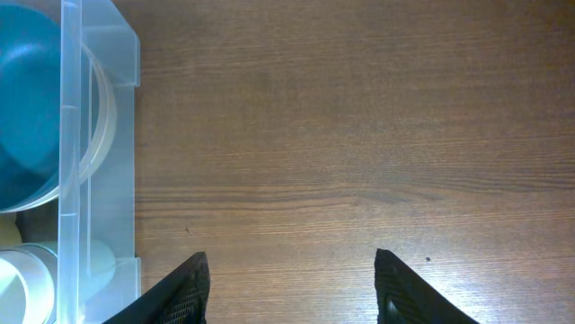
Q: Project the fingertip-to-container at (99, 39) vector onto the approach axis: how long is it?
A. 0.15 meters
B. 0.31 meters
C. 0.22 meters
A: C
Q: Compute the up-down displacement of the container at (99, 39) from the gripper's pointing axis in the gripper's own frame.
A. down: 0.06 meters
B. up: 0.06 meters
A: B
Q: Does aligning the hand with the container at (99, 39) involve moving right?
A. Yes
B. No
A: B
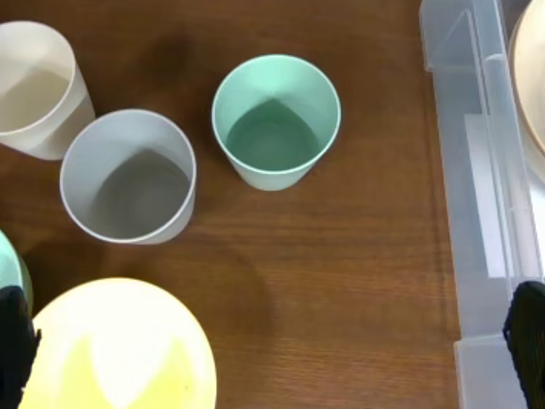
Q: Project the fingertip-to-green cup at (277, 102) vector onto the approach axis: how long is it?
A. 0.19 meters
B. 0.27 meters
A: B
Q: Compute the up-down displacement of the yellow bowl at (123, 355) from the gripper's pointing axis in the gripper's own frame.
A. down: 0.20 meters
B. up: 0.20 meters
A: A
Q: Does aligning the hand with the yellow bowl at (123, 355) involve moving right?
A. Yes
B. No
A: B
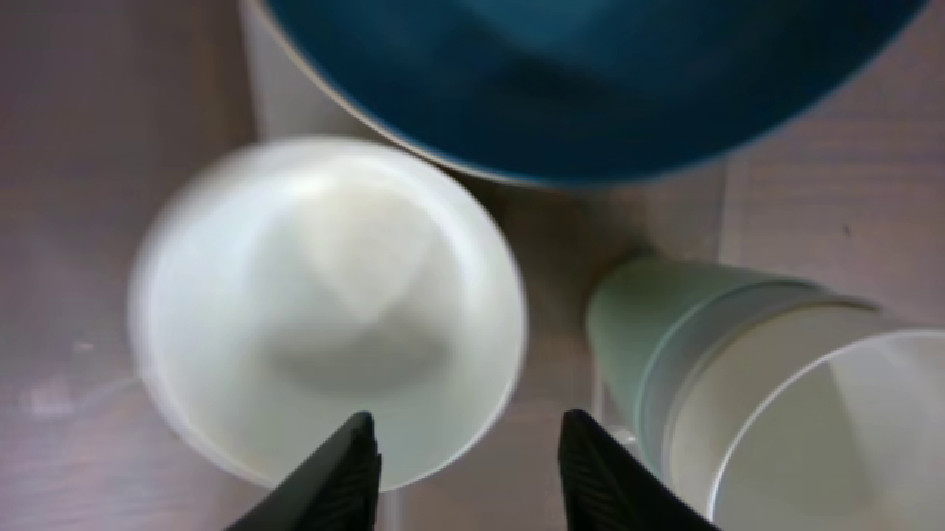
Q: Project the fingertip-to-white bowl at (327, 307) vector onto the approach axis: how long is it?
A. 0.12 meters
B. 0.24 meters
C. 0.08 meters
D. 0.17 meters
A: A
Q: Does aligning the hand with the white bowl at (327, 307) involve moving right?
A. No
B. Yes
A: A
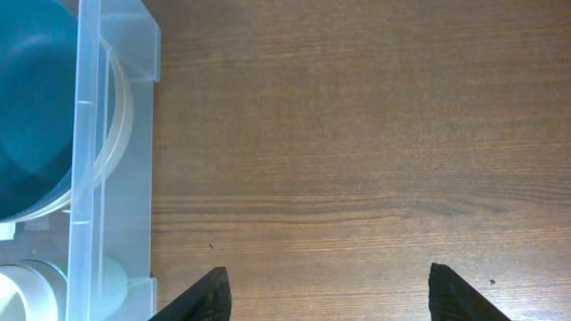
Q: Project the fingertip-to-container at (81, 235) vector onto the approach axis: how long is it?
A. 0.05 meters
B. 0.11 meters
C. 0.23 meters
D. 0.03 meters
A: B
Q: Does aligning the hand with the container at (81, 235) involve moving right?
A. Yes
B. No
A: B
